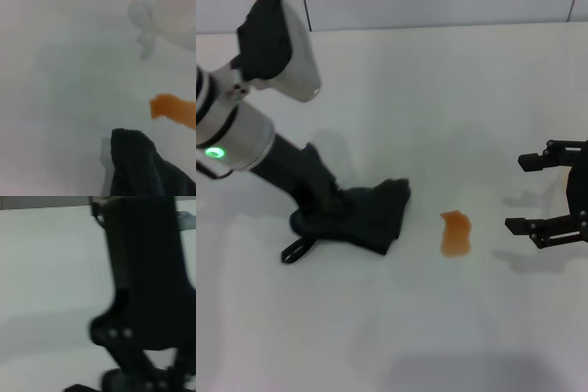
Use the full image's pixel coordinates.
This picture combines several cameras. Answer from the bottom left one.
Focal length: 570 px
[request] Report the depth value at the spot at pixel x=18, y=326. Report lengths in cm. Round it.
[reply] Around 52 centimetres.
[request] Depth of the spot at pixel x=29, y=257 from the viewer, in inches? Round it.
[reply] 25 inches from the camera.
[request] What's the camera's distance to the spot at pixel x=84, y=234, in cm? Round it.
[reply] 69 centimetres or so.
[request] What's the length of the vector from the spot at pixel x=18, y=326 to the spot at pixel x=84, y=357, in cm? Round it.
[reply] It's about 7 centimetres.
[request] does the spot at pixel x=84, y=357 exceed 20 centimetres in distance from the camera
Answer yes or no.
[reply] Yes.
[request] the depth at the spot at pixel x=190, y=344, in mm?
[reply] The depth is 341 millimetres.
